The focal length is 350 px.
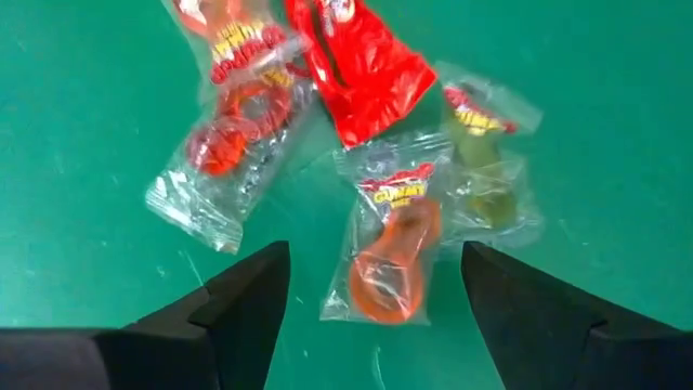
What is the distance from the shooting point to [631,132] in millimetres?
128

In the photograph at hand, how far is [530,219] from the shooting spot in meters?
0.12

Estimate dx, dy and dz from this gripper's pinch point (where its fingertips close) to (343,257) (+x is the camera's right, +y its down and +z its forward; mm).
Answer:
(-12, 2, 14)

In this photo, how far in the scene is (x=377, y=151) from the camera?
0.12 metres

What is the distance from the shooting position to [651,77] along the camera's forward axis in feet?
0.43

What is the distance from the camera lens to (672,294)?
12.3cm

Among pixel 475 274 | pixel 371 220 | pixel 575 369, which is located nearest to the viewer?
pixel 575 369

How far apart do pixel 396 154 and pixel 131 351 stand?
0.306ft

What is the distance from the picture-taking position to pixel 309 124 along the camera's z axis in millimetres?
126

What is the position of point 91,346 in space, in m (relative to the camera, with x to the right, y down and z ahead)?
(-0.025, 0.015, 0.034)

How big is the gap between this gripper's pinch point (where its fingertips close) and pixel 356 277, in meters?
0.01

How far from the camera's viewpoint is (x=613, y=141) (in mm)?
128

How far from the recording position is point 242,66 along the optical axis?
0.11 m

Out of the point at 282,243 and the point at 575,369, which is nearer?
the point at 575,369

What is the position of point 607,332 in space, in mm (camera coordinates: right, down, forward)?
(43, 22, 57)

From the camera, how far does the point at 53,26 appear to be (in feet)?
0.43

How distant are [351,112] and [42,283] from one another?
125 mm

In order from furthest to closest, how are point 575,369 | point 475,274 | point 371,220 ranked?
point 371,220
point 475,274
point 575,369

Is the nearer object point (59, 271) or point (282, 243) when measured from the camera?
point (282, 243)

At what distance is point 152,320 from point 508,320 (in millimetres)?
75

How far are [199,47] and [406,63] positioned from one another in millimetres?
77

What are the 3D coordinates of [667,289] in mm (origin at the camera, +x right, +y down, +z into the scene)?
(113, 33, 123)

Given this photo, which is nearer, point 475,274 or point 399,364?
point 475,274

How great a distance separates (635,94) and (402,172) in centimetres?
9.6

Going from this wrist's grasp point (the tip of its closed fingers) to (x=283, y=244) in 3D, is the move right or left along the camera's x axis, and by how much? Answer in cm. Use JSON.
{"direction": "left", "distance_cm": 2.9}

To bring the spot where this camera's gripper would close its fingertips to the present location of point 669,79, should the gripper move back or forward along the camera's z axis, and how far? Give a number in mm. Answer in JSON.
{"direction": "forward", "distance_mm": 20}

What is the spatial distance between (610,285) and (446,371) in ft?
0.22
